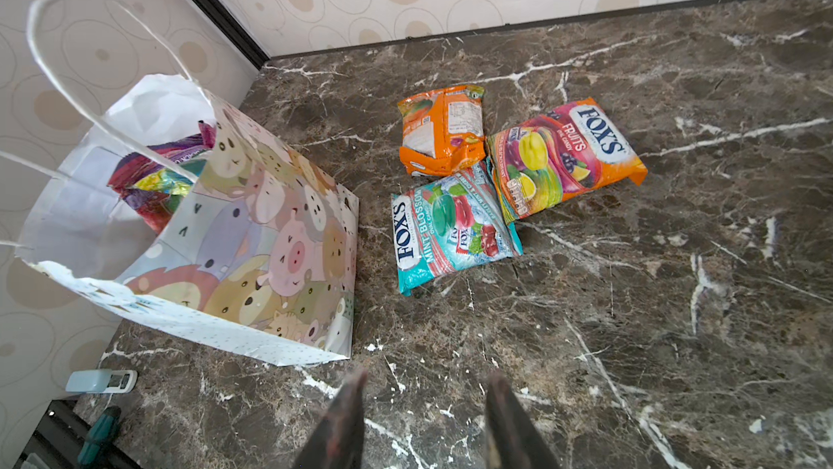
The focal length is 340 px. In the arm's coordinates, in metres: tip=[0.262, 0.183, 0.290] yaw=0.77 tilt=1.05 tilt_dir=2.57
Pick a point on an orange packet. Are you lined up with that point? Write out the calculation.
Orange packet: pixel (442, 144)
Going straight down, the gripper lands at: (532, 409)
Error right in the image ≈ -0.059 m
Error up in the image ≈ 0.279 m
Image right, in the arm's axes = (cos(yaw), sin(yaw)) = (cos(0.77), sin(0.77)) = (0.718, 0.696)
Image up, in the arm's axes = (-sin(yaw), cos(yaw)) = (-0.696, 0.718)
Move = error right × image right + error up × image up = -0.059 × (0.718, 0.696) + 0.279 × (-0.696, 0.718) = (-0.237, 0.159) m
Target = tip + move = (0.262, 0.183) + (-0.237, 0.159) = (0.025, 0.342) m
Distance to move = √((-0.237)² + 0.159²) = 0.285 m
Lined up (within 0.02 m)? 0.285 ≥ 0.02, so no
